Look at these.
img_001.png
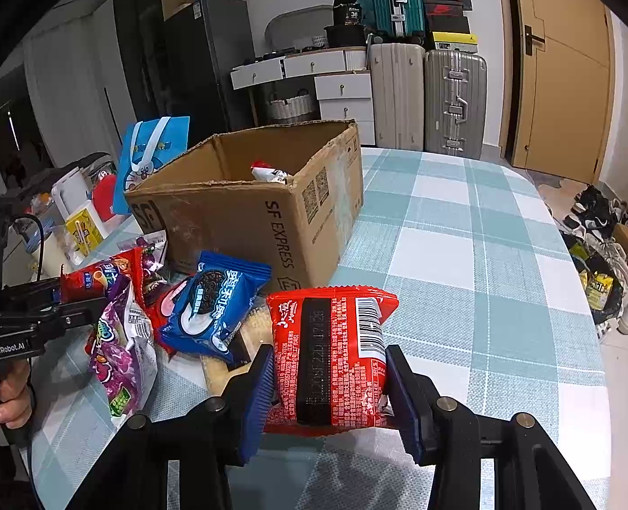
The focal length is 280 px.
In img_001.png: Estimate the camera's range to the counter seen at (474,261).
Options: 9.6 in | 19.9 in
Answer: 9.6 in
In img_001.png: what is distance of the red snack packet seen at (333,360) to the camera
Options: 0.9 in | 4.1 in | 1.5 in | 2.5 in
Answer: 4.1 in
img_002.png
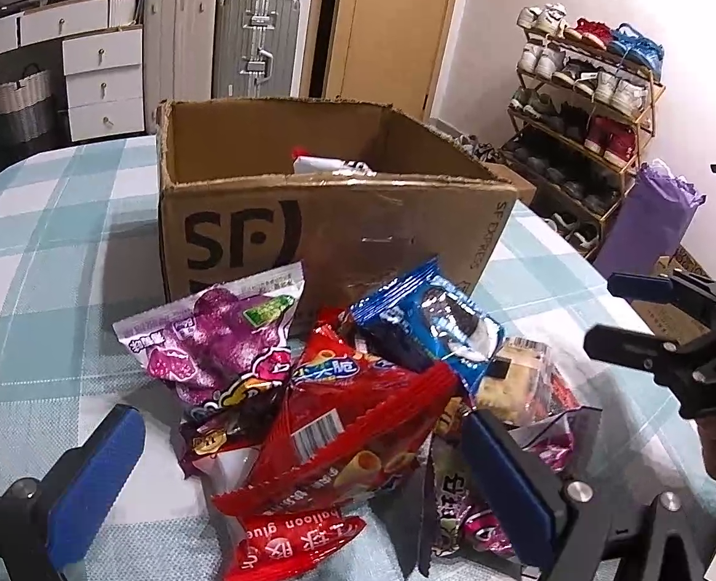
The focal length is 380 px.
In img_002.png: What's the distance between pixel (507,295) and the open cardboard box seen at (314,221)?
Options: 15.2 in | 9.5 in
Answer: 9.5 in
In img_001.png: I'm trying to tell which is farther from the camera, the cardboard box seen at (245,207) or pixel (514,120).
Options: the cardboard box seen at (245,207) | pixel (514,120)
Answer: pixel (514,120)
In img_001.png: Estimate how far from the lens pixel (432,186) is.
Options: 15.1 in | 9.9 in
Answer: 15.1 in
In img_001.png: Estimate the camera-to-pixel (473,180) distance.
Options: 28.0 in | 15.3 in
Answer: 15.3 in
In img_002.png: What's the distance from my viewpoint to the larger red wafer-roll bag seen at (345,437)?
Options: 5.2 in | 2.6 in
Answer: 5.2 in
